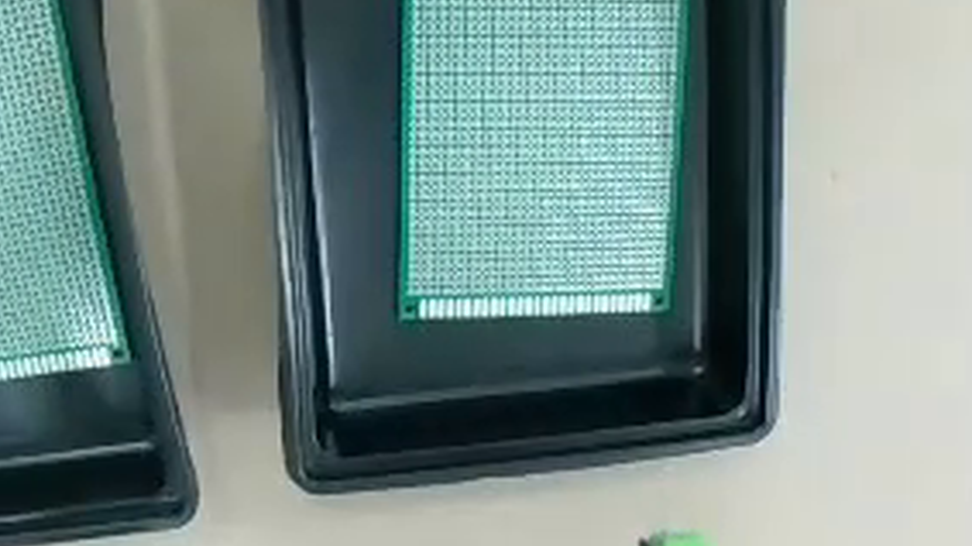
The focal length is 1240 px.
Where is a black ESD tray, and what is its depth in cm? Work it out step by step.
Pixel: (393, 396)
Edges: (274, 129), (777, 90)
Apparent span = √((777 − 274)² + (129 − 90)²) = 505 px
Physical span ≈ 13.3 cm
Depth = focal length × physical span / apparent span = 1240 × 13.3 / 505 = 32.7 cm
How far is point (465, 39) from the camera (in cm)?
33.1
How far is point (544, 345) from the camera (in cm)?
35.3
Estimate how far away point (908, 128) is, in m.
0.345
